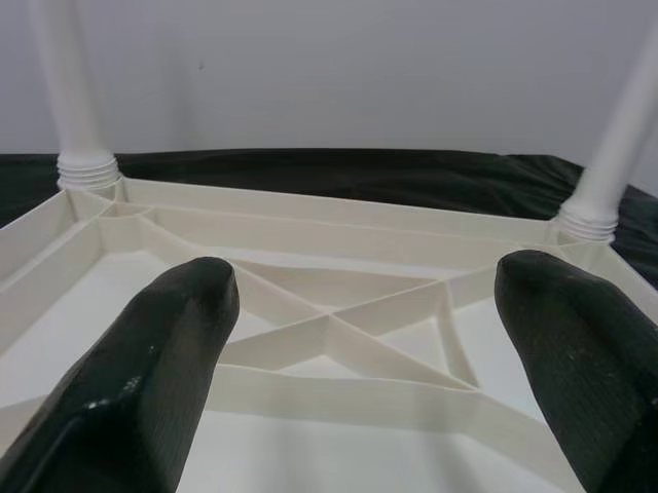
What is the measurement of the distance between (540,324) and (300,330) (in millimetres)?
159

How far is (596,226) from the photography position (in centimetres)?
34.5

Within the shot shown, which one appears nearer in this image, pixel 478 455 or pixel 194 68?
pixel 478 455

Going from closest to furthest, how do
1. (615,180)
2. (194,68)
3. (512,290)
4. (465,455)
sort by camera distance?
(512,290)
(465,455)
(615,180)
(194,68)

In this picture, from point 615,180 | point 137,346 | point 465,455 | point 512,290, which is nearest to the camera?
point 137,346

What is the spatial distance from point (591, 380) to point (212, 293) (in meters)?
0.069

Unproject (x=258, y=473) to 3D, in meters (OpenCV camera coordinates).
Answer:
(-0.030, 0.094, 0.175)

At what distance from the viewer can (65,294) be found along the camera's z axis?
265 mm

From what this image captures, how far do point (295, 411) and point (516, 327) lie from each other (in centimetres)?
13.7

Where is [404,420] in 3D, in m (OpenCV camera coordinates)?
(0.035, 0.083, 0.201)

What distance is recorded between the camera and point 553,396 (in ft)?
0.253

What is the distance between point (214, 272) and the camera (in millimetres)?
91

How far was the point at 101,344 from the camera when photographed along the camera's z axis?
2.60 inches

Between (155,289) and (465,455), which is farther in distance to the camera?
(465,455)

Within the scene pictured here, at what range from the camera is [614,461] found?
62mm

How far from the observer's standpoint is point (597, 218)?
34.2 cm

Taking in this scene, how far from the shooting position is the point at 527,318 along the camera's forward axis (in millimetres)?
86

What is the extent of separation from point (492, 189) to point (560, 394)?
55.9 centimetres

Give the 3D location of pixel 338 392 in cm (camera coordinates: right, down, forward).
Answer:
(0.4, 6.9, 19.8)

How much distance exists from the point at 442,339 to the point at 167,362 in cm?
21.9

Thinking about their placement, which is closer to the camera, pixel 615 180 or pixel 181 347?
pixel 181 347

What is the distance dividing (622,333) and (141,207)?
328 millimetres

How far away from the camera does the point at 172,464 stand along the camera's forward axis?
0.216 feet
